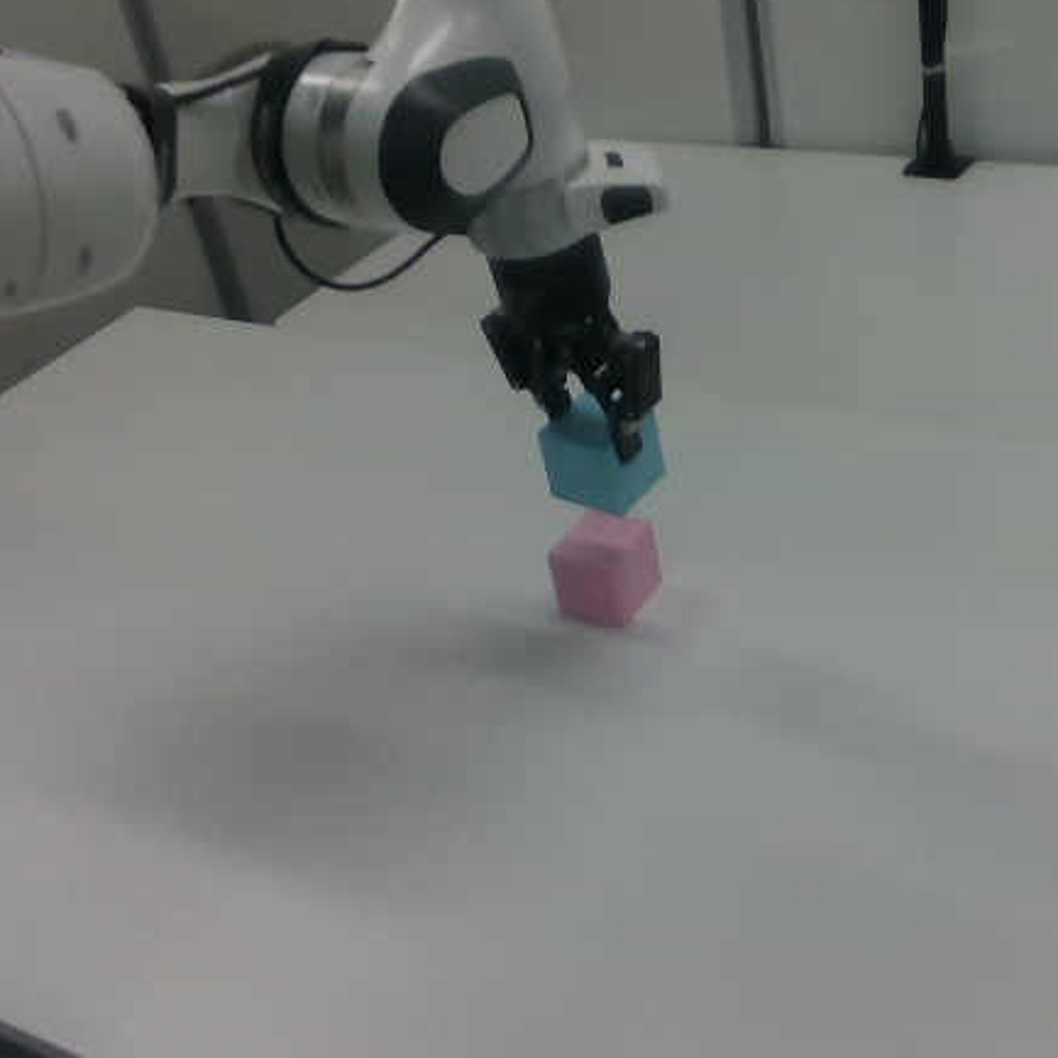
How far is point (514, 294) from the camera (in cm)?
95.8
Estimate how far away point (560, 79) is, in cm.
89.4
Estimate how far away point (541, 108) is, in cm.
88.3
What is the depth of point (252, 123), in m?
0.841
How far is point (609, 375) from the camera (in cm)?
101.2
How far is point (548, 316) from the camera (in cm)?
96.2
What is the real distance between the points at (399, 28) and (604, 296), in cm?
22.7
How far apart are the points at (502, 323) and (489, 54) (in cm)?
24.0
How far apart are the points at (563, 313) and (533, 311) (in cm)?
1.9
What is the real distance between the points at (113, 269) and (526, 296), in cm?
33.0
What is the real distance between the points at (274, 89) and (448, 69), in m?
0.104
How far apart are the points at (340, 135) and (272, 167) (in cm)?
6.0
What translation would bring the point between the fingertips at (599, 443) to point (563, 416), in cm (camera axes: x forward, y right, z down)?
0.3, -2.7, -1.9
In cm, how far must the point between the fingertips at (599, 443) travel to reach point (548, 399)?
4.9
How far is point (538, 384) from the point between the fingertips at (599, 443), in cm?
6.3
